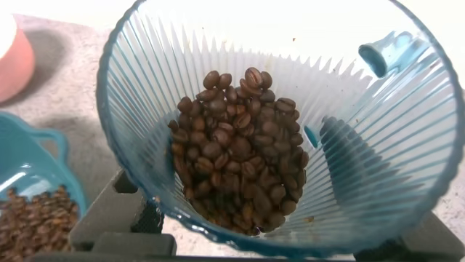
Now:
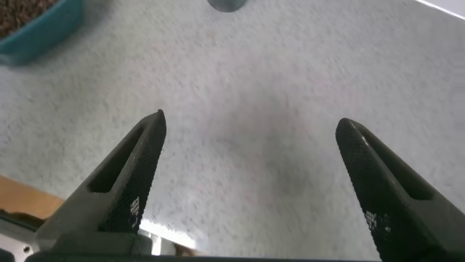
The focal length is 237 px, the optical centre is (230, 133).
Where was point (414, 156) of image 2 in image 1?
out of view
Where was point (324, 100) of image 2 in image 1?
out of view
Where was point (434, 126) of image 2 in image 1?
out of view
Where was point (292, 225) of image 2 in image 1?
out of view
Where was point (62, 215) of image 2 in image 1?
on the gripper
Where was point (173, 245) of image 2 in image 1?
out of view
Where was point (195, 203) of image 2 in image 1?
out of view
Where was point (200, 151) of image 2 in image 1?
out of view
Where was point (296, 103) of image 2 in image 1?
out of view
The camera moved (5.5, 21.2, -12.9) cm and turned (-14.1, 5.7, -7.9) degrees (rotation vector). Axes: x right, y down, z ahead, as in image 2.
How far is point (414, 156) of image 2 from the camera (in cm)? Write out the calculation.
Same point in image 1: out of view, so can't triangulate
Depth ≈ 38.6 cm
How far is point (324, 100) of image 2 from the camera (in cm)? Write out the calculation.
Same point in image 1: out of view, so can't triangulate
Depth ≈ 39.1 cm
